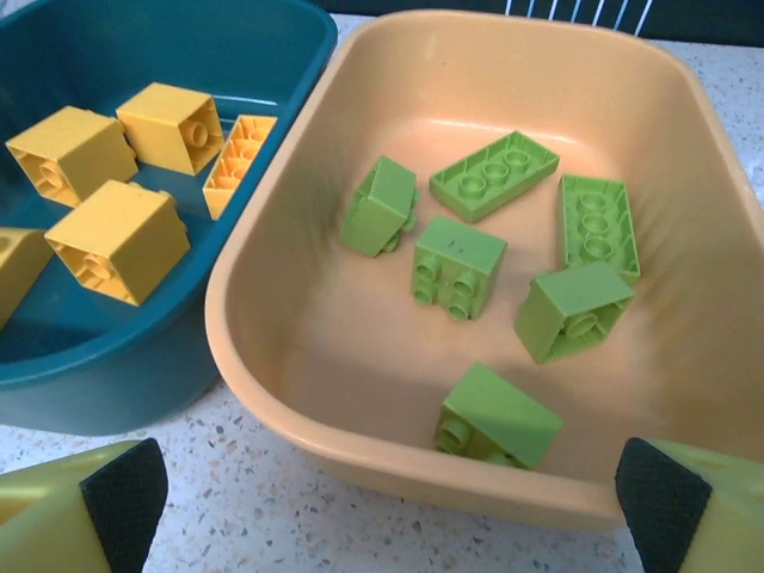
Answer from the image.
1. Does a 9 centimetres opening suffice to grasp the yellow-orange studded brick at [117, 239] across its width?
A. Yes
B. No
A
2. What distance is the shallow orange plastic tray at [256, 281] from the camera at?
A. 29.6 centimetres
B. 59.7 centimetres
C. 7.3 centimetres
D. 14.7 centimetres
D
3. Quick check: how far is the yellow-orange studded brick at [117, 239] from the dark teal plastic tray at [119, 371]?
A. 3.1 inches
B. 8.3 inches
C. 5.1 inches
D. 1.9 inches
A
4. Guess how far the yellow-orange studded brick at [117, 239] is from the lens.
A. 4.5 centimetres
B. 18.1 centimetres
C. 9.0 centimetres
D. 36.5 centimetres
B
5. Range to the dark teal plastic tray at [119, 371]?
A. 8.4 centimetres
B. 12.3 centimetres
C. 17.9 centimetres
B
